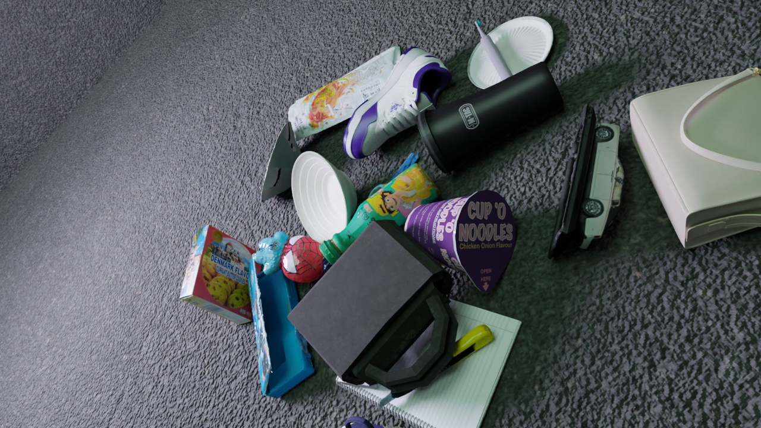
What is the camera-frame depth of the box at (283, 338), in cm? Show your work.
Opposite edges: (254, 258), (271, 397)
Actual span parallel to the image plane ≈ 23.9 cm
Span in pixels = √((271 - 254)² + (397 - 258)²) = 140 px
Focal length ≈ 550 px
Depth = focal length × actual span / span in pixels = 550 × 23.9 / 140 = 93.9 cm
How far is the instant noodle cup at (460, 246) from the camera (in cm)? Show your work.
Opposite edges: (411, 211), (502, 275)
Actual span parallel to the image plane ≈ 15.8 cm
Span in pixels = √((502 - 411)² + (275 - 211)²) = 111 px
Depth = focal length × actual span / span in pixels = 550 × 15.8 / 111 = 78.3 cm
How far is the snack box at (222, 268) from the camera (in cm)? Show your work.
Opposite edges: (217, 228), (217, 314)
Actual span parallel to the image plane ≈ 16.1 cm
Span in pixels = 314 - 228 = 86 px
Depth = focal length × actual span / span in pixels = 550 × 16.1 / 86 = 103.0 cm
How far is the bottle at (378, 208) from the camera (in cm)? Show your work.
Opposite edges: (323, 255), (430, 178)
Actual span parallel to the image plane ≈ 21.5 cm
Span in pixels = √((430 - 323)² + (255 - 178)²) = 132 px
Depth = focal length × actual span / span in pixels = 550 × 21.5 / 132 = 89.6 cm
